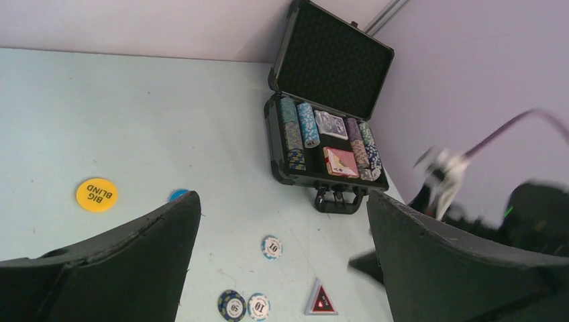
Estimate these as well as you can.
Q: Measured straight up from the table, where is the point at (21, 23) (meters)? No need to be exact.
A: about 0.04 metres
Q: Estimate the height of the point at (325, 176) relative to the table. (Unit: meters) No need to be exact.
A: about 0.05 metres
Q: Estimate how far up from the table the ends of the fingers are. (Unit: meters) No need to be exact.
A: about 0.34 metres
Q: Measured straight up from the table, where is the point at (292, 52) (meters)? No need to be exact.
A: about 0.12 metres
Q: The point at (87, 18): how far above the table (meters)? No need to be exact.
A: about 0.06 metres
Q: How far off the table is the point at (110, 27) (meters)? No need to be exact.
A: about 0.05 metres
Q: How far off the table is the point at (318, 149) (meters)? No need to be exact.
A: about 0.05 metres
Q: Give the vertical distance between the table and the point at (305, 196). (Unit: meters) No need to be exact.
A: about 0.00 metres
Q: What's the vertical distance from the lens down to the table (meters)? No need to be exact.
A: about 0.46 metres
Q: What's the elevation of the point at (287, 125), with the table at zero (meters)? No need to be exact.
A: about 0.06 metres
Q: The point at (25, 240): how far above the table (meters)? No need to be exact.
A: about 0.00 metres
